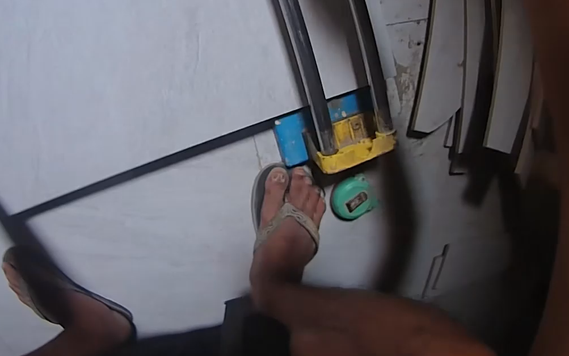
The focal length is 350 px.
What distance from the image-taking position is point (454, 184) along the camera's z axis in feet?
2.027

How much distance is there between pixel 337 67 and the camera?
0.430 metres

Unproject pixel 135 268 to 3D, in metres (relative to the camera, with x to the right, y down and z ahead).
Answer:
(-0.231, 0.146, 0.504)

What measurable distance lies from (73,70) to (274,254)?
35.2 centimetres

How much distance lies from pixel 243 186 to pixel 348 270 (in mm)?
244

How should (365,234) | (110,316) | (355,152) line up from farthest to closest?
1. (365,234)
2. (110,316)
3. (355,152)

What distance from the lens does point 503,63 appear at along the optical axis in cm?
43.4

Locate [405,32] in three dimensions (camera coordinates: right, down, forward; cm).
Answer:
(19.1, -21.6, 48.0)

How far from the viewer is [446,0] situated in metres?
0.447

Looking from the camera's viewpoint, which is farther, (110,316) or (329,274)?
(329,274)

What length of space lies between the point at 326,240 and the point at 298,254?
0.085 meters

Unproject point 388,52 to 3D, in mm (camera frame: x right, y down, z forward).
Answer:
(146, -168, 441)

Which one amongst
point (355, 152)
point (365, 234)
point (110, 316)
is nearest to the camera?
point (355, 152)

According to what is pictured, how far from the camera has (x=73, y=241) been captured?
1.510 ft

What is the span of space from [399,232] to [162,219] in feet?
1.349

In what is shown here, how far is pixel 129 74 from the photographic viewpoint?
362 mm

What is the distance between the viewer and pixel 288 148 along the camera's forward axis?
18.21 inches

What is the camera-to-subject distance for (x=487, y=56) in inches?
19.97

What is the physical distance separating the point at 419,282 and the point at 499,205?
9.63 inches

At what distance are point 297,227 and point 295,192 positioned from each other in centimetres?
4.8

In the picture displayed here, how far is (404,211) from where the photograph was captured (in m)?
0.599

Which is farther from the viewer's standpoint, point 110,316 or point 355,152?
point 110,316
